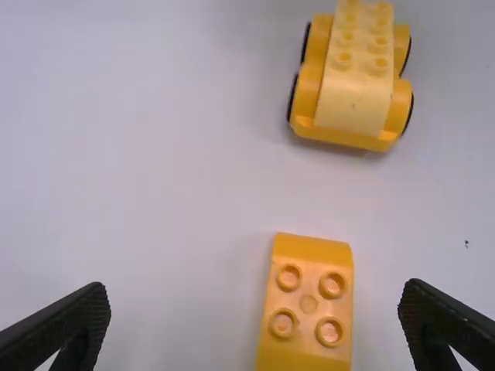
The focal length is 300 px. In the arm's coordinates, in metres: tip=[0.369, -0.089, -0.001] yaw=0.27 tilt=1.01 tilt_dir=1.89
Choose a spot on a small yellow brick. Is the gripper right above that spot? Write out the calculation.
Small yellow brick: at (308, 312)
Going straight down, the gripper lands at: (259, 306)
Error right in the picture: about 0.017 m
Error up in the picture: about -0.003 m
Picture right, in the arm's axes = (cos(yaw), sin(yaw)) = (cos(0.27), sin(0.27)) = (0.964, 0.267)
Picture up, in the arm's axes = (-sin(yaw), cos(yaw)) = (-0.267, 0.964)
Move = error right * picture right + error up * picture up = 0.017 * (0.964, 0.267) + (-0.003) * (-0.267, 0.964) = (0.017, 0.002) m
Goal = tip + move = (0.369, -0.089) + (0.017, 0.002) = (0.386, -0.087) m
Length of the move = sqrt(0.017^2 + 0.002^2) = 0.017 m
Lined up (within 0.02 m)? 0.017 < 0.02, so yes
